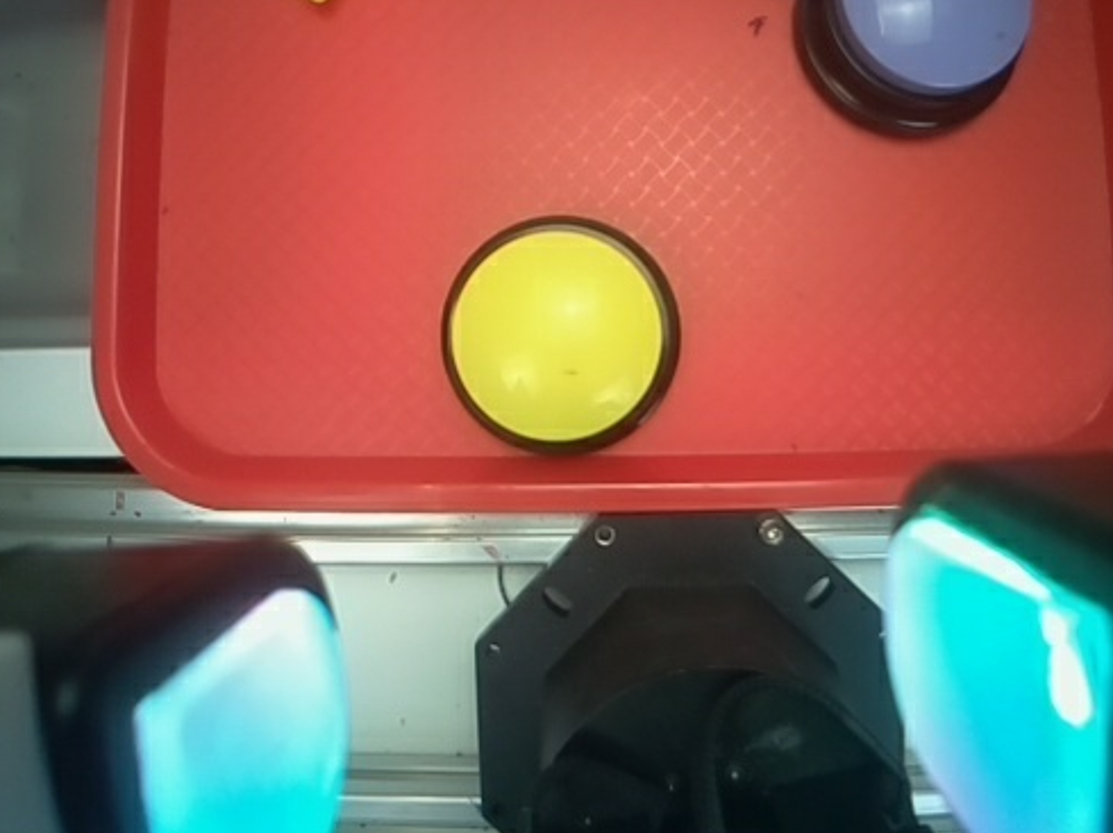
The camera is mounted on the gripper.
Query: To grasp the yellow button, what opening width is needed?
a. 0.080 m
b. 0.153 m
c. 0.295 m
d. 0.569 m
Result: a
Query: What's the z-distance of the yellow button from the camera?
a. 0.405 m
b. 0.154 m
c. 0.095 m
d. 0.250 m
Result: d
